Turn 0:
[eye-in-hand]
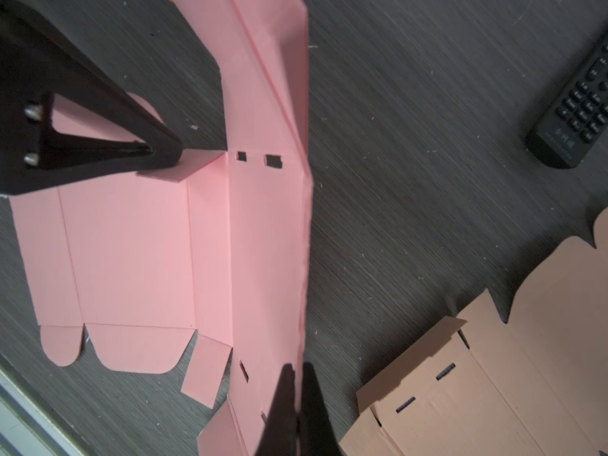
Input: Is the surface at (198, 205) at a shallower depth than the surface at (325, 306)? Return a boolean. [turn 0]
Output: true
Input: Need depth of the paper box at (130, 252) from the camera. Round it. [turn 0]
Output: Relative to the camera, the paper box at (130, 252) sits at a depth of 8 inches.
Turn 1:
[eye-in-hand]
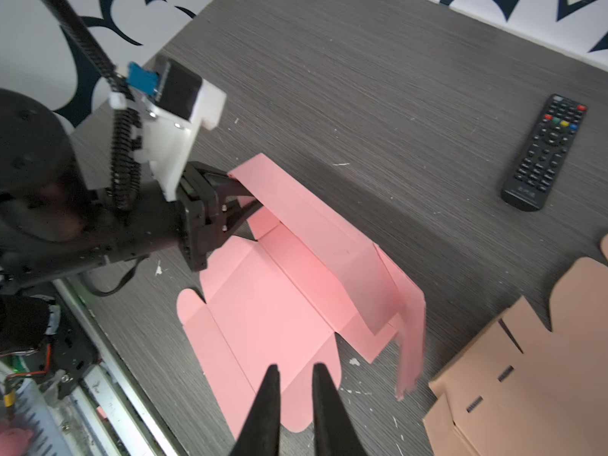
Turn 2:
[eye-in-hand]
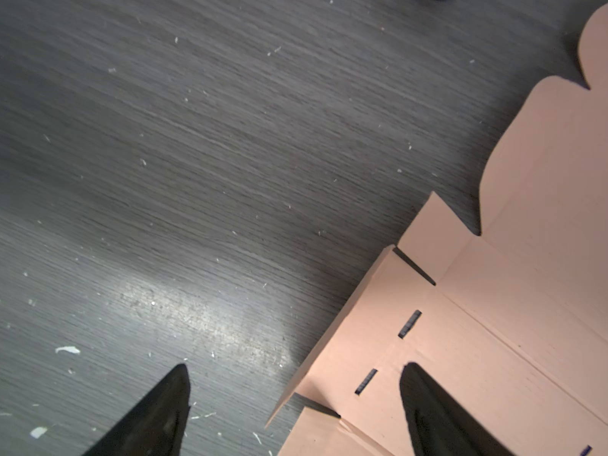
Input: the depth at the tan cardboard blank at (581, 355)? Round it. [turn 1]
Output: The depth at the tan cardboard blank at (581, 355) is 11 inches.
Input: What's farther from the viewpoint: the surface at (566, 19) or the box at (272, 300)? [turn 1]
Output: Given the surface at (566, 19) and the box at (272, 300), the farther one from the lens is the surface at (566, 19).
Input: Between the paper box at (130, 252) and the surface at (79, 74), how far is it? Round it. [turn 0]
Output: The vector from the surface at (79, 74) to the paper box at (130, 252) has a length of 5 inches.
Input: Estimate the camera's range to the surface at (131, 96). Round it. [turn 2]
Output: The distance from the camera to the surface at (131, 96) is 6 inches.
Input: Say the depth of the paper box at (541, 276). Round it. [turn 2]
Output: The distance between the lens and the paper box at (541, 276) is 6 inches.
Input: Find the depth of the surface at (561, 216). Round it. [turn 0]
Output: The camera sees the surface at (561, 216) at a depth of 9 inches.
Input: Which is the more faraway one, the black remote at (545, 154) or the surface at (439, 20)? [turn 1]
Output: Comparing how far the black remote at (545, 154) and the surface at (439, 20) are from the camera, the farther is the surface at (439, 20).
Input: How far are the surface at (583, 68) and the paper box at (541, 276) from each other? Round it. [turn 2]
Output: The surface at (583, 68) and the paper box at (541, 276) are 5 inches apart.
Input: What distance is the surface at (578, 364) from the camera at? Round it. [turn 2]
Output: The distance between the camera and the surface at (578, 364) comes out to 7 inches.
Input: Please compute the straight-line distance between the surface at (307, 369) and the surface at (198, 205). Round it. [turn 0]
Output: The segment joining the surface at (307, 369) and the surface at (198, 205) has a length of 6 inches.
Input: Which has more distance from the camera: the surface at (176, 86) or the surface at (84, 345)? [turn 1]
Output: Comparing the surface at (84, 345) with the surface at (176, 86), the object at greater depth is the surface at (84, 345).
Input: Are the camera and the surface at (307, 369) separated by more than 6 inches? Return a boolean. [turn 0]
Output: false
